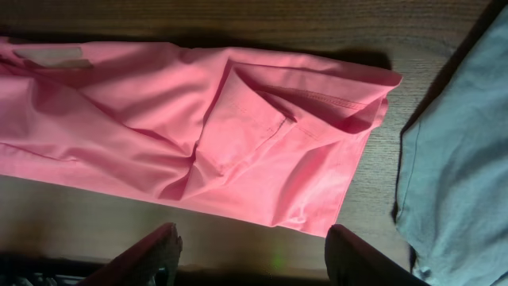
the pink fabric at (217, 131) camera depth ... 0.206 m
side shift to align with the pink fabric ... 0.028 m to the left
